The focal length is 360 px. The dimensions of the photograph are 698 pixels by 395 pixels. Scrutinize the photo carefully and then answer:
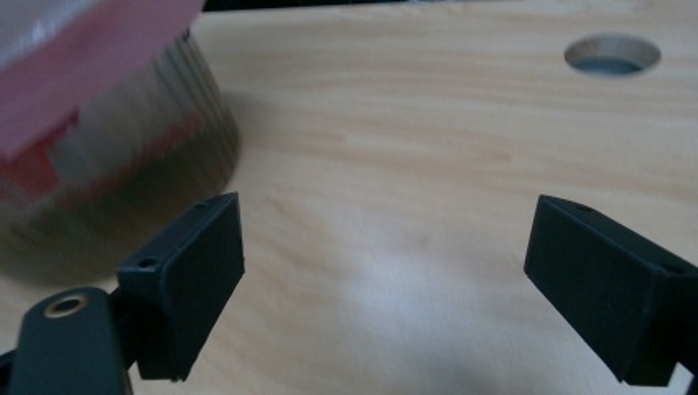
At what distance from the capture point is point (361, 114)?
0.24 m

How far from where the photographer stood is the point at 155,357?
0.217 ft

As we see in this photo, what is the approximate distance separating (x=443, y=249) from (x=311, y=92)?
0.556 ft

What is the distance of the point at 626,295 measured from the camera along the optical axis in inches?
2.59

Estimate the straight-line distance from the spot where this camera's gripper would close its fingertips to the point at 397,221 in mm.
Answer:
68

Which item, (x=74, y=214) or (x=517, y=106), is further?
(x=517, y=106)

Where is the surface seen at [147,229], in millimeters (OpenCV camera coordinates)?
(-118, 19, 208)

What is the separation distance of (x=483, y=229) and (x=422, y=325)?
5.3 cm

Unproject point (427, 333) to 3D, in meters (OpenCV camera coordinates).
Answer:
(0.031, 0.054, 0.140)

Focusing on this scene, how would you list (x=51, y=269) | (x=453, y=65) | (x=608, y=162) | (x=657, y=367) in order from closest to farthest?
(x=657, y=367) < (x=608, y=162) < (x=51, y=269) < (x=453, y=65)

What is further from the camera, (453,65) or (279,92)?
(279,92)

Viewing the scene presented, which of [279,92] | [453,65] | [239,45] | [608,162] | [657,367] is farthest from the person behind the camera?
[239,45]

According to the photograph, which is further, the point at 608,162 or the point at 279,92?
the point at 279,92

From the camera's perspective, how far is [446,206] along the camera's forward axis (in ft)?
0.58

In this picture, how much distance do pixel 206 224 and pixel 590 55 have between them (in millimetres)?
269

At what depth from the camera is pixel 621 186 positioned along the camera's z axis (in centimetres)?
16.2

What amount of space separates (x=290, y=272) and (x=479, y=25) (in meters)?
0.24

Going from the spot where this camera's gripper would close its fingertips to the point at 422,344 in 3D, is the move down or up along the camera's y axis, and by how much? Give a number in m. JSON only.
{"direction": "down", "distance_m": 0.051}

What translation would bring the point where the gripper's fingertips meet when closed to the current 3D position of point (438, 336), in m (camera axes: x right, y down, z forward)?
(0.026, 0.048, 0.026)

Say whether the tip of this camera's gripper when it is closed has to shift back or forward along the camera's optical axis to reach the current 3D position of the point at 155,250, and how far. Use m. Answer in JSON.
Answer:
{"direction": "back", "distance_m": 0.044}

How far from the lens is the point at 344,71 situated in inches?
11.21

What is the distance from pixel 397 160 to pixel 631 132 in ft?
0.39

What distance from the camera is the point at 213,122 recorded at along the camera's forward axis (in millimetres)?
230

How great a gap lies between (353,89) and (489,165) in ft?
0.40

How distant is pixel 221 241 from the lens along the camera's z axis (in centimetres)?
8.5

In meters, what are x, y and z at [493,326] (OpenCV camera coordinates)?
(0.055, 0.050, 0.136)

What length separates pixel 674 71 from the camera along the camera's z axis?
7.93 inches
